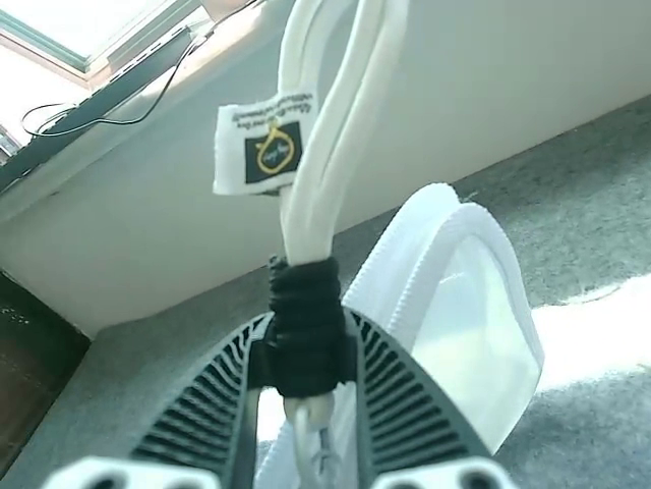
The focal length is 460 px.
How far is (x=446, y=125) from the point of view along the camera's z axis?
23.52 inches

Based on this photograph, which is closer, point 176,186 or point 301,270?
point 301,270

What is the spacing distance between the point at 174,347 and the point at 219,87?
374 mm

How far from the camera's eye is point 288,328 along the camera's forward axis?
11.4 cm

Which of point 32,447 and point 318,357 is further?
point 32,447

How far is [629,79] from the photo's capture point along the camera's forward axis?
1.879 ft

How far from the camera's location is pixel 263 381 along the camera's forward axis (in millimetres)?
112

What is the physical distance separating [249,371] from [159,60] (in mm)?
562

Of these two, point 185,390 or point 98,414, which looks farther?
point 98,414

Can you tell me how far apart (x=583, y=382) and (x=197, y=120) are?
21.31 inches

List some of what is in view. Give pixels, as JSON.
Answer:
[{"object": "cord", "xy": [317, 153]}]

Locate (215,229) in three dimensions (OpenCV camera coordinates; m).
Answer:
(-0.198, -0.024, 0.739)

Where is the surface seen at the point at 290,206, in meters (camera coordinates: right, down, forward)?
(-0.012, -0.010, 0.118)

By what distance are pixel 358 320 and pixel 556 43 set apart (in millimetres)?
555

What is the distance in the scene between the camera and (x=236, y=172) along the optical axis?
12.4 centimetres

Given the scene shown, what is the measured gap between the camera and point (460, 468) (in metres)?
0.08

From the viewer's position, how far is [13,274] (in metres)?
0.78

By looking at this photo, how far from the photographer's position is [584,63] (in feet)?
1.86
